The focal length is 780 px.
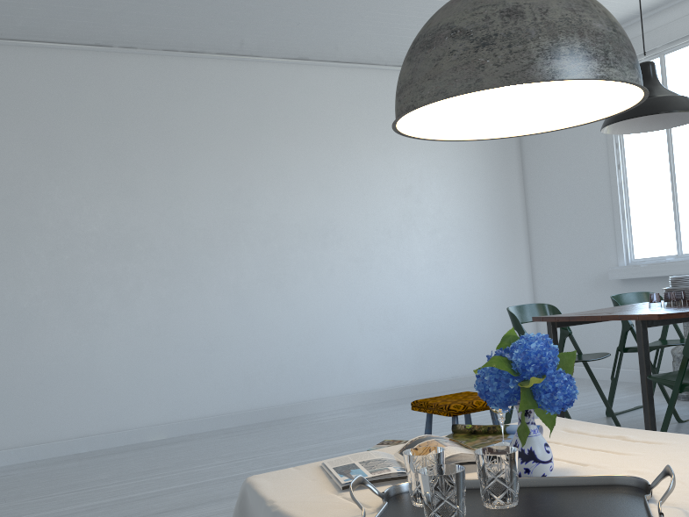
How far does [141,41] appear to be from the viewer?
7.32m

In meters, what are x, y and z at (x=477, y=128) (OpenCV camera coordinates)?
(0.37, -0.36, 2.15)

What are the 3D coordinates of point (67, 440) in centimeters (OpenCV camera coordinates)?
(-245, 161, 693)

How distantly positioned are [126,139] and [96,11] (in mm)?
1251

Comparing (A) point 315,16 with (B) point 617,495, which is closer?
(B) point 617,495

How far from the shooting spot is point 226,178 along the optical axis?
7.80m

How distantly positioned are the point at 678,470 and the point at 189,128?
21.5ft

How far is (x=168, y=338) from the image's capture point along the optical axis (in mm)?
7414

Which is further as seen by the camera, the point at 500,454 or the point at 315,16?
the point at 315,16

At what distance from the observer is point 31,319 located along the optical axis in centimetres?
691

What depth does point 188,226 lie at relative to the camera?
759cm

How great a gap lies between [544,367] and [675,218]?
21.0 feet

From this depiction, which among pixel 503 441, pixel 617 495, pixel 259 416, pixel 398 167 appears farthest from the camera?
pixel 398 167

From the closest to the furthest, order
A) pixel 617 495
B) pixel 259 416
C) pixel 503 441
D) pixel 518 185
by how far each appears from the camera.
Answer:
pixel 617 495 → pixel 503 441 → pixel 259 416 → pixel 518 185

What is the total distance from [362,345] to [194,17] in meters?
3.64

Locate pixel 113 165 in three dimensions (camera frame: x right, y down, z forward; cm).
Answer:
(-213, -86, 733)

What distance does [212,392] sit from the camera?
297 inches

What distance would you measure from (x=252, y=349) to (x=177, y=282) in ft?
3.26

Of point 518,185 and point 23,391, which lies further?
point 518,185

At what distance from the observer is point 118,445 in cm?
711

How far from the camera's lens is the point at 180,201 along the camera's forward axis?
7.57m

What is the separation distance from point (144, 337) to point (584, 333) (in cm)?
475

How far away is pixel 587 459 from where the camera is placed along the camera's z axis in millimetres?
1988
